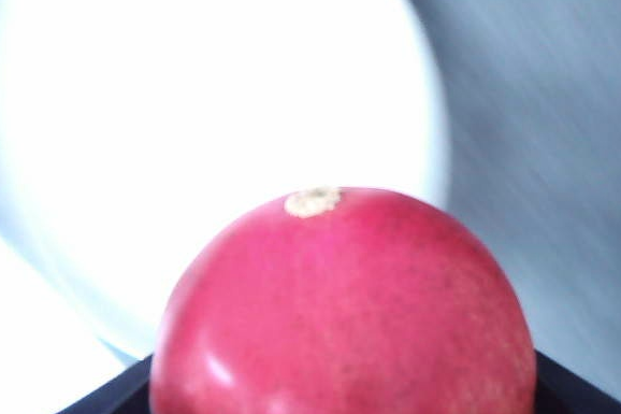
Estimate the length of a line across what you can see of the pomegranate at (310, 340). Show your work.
Actual size ≈ 6.9 cm
Edges: (159, 340), (531, 340)
Apparent size = 531 - 159 = 372 px
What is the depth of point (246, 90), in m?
0.209
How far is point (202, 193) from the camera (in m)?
0.223
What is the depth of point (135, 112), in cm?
22.3
